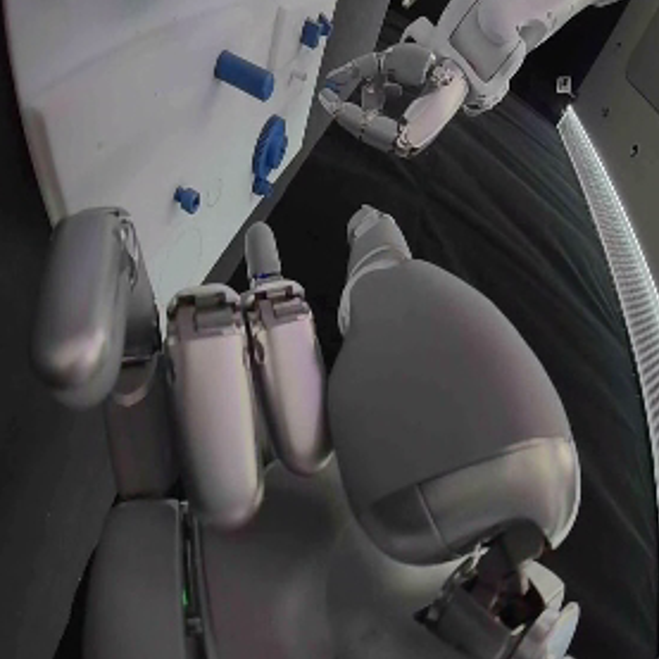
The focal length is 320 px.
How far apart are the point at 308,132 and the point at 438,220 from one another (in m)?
0.695

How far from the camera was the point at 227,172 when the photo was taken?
27.7 centimetres

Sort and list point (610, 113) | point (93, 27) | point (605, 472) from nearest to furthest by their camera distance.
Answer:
point (93, 27), point (605, 472), point (610, 113)

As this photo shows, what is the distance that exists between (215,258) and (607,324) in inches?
65.49

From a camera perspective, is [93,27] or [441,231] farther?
[441,231]

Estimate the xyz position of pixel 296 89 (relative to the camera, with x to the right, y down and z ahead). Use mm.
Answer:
(-44, -232, 345)

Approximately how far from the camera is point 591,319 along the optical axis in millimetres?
1145

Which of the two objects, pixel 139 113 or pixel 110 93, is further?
pixel 139 113

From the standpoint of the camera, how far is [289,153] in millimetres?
435

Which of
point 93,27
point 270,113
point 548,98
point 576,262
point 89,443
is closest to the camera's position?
point 93,27

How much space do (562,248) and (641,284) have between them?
48.7 cm

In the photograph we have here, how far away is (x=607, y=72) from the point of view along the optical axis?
1.601m

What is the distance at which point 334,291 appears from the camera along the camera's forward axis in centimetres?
79.5

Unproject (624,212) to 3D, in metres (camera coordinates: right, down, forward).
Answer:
(1.754, -0.479, 1.350)

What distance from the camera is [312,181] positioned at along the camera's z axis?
36.27 inches

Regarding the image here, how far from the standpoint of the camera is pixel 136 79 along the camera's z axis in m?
0.116

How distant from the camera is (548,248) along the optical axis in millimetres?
1246

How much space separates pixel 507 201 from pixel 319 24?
1.340 metres

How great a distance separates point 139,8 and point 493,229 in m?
1.299

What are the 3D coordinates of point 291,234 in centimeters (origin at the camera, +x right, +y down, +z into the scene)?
(-10.2, -19.9, 82.9)

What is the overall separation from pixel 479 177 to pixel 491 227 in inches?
10.38

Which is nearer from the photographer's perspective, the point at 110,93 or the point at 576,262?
the point at 110,93

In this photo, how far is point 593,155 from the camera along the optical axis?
1.705 metres
